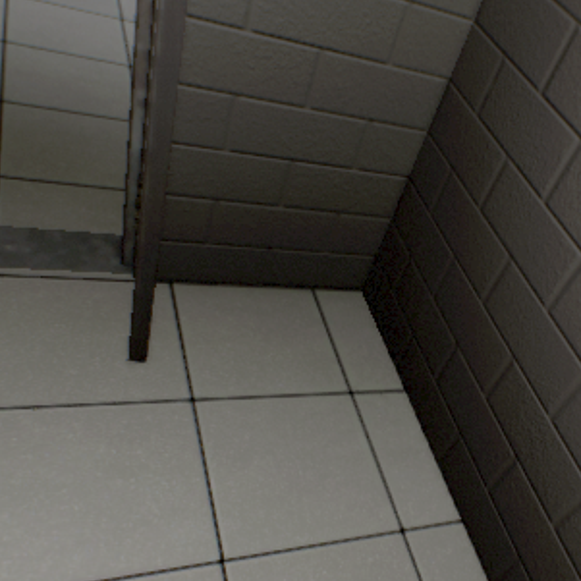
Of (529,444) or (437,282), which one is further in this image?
(437,282)

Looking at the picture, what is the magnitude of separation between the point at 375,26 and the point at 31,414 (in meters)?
1.35

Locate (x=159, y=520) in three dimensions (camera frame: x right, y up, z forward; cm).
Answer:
(-31, -57, 152)

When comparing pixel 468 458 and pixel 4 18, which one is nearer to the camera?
pixel 468 458

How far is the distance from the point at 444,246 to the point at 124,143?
1483 millimetres

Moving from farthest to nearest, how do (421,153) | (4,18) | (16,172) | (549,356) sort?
(4,18), (16,172), (421,153), (549,356)

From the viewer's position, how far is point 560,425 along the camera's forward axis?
1.34m

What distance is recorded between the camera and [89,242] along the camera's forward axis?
223 centimetres

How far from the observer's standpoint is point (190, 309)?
2.11 metres

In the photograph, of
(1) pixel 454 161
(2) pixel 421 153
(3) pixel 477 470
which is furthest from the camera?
(2) pixel 421 153

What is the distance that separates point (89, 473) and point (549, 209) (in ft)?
4.24

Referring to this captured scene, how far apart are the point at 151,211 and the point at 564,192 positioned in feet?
3.14

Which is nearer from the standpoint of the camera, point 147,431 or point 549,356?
point 549,356

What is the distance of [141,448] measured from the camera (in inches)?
65.7

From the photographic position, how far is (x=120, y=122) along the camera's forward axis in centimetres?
285

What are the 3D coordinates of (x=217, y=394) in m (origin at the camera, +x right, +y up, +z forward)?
(-0.21, -0.32, 1.86)

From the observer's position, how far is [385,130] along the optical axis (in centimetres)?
195

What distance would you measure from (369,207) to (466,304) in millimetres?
561

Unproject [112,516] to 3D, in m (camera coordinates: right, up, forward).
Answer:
(-0.42, -0.55, 1.51)

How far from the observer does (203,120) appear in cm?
182

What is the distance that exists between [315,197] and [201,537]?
1103 millimetres

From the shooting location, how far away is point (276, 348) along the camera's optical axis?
2.06m

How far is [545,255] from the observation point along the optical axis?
1.43 meters
